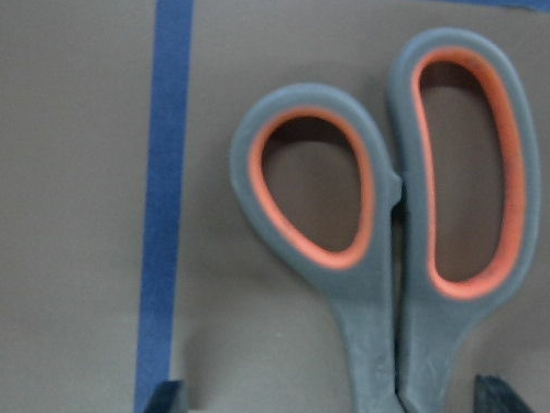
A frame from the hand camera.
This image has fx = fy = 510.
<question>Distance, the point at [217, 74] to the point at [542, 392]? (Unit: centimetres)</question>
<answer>Measured point to point, the point at [217, 74] and the point at [542, 392] are 13.0 cm apart.</answer>
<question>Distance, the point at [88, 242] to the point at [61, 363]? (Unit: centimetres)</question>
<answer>Measured point to point, the point at [88, 242] and the point at [61, 363] are 3.8 cm apart.</answer>
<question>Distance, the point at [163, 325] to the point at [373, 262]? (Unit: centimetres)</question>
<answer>Measured point to point, the point at [163, 325] and the point at [373, 262] are 6.4 cm apart.</answer>
